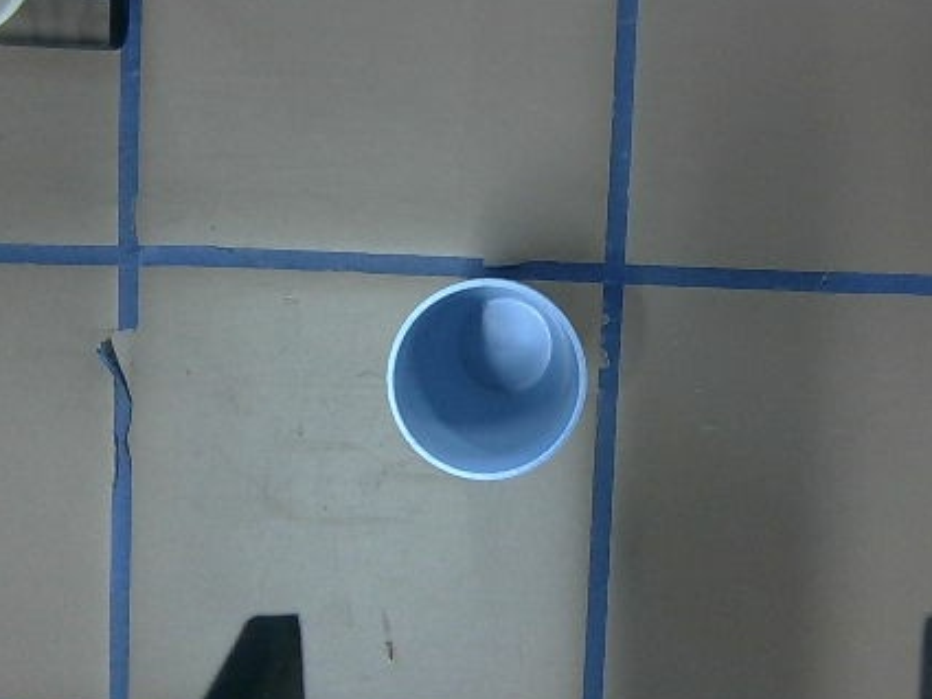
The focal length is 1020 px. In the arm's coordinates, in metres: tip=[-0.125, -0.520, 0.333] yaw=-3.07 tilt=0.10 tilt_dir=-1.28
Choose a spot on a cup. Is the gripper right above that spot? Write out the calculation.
Cup: pixel (487, 384)
Spot straight below the gripper: (576, 409)
Offset right in the image ≈ -0.041 m
Offset up in the image ≈ -0.002 m
Image right, in the arm's axes = (cos(yaw), sin(yaw)) = (cos(-3.07), sin(-3.07)) = (-0.997, -0.072)
Image up, in the arm's axes = (-sin(yaw), cos(yaw)) = (0.072, -0.997)
Move = offset right * image right + offset up * image up = -0.041 * (-0.997, -0.072) + (-0.002) * (0.072, -0.997) = (0.041, 0.005) m
Target = tip + move = (-0.125, -0.520) + (0.041, 0.005) = (-0.084, -0.515) m
Length of the move = sqrt(0.041^2 + 0.005^2) = 0.041 m
Lined up (within 0.02 m)? 0.041 >= 0.02, so no
